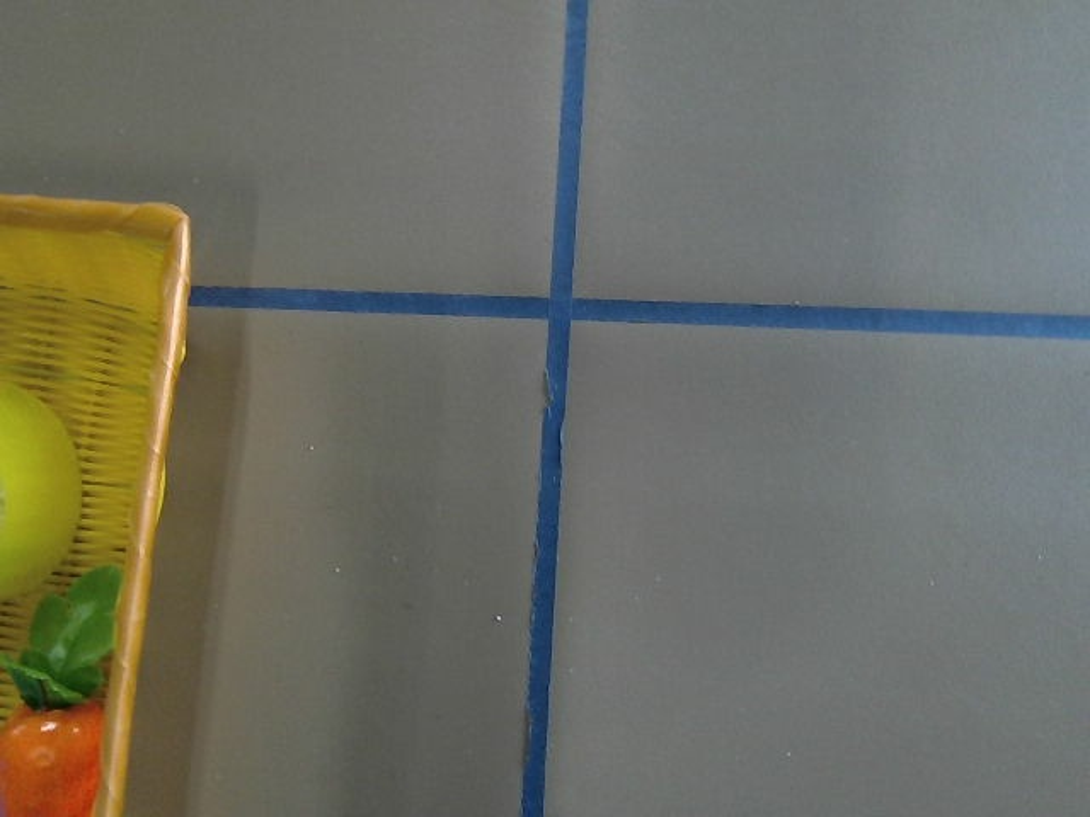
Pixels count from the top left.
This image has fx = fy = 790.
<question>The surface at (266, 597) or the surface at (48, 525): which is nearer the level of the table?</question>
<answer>surface at (266, 597)</answer>
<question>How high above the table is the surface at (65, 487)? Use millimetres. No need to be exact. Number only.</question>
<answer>18</answer>
